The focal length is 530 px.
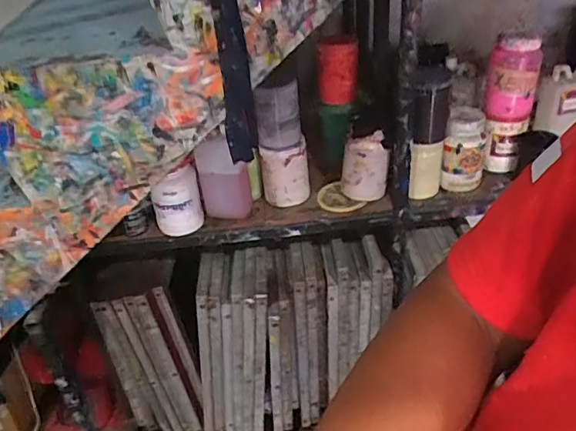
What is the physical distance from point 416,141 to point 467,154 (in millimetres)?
138

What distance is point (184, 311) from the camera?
1.20m

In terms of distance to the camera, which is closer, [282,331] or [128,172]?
[128,172]

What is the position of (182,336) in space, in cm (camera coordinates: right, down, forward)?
(-24.6, 28.2, 122.1)

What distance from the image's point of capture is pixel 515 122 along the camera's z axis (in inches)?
43.20

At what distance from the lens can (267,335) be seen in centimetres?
115.2

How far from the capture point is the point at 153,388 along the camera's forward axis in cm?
127.4

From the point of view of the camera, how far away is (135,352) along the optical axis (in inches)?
47.55

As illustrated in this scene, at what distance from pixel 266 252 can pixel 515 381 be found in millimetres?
942

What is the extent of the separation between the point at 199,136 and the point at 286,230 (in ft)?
1.34

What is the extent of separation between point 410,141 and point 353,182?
0.491 ft

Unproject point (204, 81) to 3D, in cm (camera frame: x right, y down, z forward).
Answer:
(-11.3, -18.3, 71.4)

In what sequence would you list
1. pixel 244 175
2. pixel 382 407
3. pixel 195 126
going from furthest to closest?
1. pixel 244 175
2. pixel 195 126
3. pixel 382 407

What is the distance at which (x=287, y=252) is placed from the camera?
4.082 feet

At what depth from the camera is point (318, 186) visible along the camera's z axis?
1.18 m

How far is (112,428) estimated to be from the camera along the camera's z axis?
4.991 feet

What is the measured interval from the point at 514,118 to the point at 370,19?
1.195 feet

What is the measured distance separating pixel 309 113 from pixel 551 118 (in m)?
0.52

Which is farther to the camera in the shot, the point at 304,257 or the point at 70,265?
the point at 304,257

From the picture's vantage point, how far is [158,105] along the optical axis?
736mm

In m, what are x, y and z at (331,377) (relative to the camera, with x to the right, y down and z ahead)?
(0.111, 0.414, 1.342)

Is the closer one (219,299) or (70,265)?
(70,265)

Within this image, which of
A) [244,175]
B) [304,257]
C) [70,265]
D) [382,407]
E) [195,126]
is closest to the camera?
[382,407]
